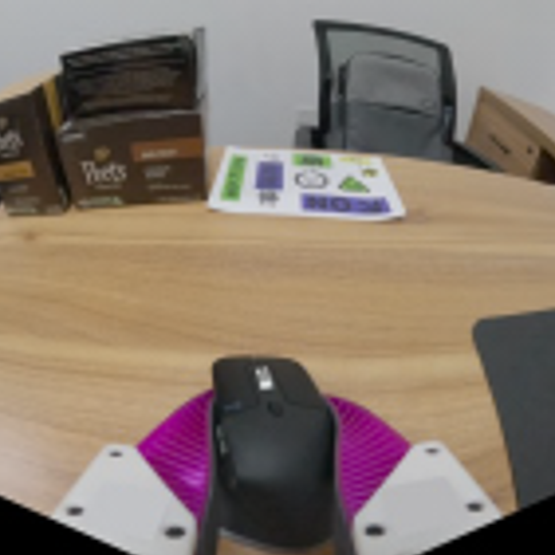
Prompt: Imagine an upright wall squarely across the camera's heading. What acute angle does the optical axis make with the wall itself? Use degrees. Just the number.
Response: 42

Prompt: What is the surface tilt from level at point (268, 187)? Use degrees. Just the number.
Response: 1

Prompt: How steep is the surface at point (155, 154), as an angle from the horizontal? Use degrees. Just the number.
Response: 89

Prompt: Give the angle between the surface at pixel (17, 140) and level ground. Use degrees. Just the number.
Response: 89

